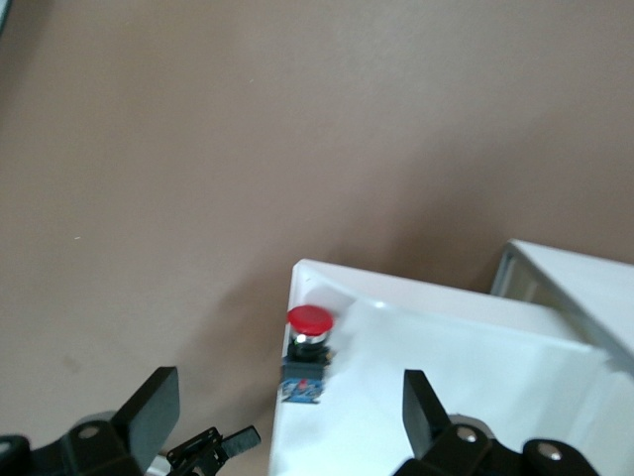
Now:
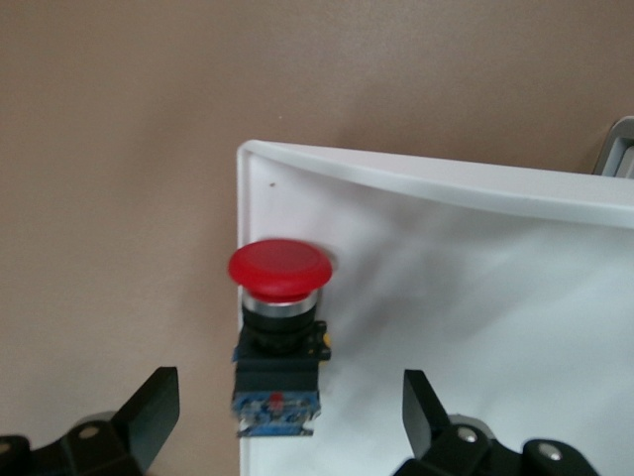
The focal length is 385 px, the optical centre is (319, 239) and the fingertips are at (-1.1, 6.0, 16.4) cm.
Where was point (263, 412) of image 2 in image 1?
[296, 389]
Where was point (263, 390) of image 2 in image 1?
[296, 377]
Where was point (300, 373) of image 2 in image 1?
[315, 371]
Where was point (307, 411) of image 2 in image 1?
[317, 390]
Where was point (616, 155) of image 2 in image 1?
[502, 265]
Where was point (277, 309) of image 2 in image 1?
[307, 339]
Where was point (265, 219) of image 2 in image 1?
[303, 295]
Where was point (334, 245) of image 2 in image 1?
[335, 310]
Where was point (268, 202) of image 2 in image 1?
[306, 287]
